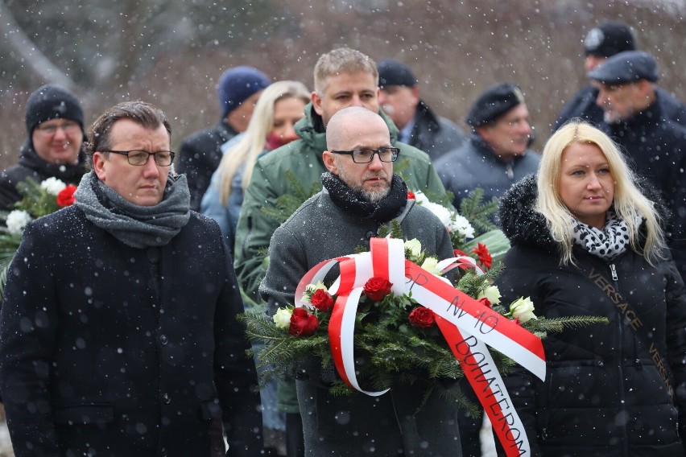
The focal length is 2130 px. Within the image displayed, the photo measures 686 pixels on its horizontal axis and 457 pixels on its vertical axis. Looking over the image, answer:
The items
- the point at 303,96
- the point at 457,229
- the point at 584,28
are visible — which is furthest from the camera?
the point at 584,28

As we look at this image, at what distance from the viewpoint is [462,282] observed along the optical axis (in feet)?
28.2

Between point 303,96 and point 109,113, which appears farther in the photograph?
point 303,96

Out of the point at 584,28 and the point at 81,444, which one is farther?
the point at 584,28

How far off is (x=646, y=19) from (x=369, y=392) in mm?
17769

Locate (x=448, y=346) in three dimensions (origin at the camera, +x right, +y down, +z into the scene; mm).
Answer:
(406, 456, 8253)

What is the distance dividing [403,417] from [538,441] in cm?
100

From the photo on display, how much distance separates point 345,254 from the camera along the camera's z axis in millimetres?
8840

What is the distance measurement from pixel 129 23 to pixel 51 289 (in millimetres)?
28334

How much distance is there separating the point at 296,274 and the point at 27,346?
4.05 ft

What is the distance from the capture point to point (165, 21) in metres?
36.2

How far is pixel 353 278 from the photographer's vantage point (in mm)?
8323

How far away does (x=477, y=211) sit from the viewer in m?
10.9

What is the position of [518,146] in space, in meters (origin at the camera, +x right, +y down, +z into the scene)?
(1.15, -0.53, 13.96)

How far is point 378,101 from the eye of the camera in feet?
35.9

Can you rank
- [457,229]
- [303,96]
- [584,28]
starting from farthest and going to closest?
[584,28] > [303,96] > [457,229]

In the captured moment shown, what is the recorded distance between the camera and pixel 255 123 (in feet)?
44.8

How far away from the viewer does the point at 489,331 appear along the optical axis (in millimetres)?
8253

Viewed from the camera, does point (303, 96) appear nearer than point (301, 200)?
No

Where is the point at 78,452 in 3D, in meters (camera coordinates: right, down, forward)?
(-1.03, 0.87, 8.28)

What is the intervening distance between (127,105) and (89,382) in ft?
3.93

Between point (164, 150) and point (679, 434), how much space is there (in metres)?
2.76

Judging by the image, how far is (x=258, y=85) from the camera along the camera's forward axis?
16.2 m
